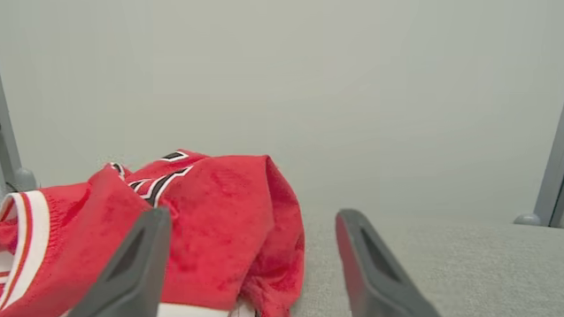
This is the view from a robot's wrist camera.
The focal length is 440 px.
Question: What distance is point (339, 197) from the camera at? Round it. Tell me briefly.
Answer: Around 0.77 m.

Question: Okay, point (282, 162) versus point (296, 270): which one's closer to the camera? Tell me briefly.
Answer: Point (296, 270), it seems.

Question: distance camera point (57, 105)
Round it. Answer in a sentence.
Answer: I'd estimate 0.83 m.

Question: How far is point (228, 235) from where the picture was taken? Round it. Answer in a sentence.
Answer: That's 0.27 m.

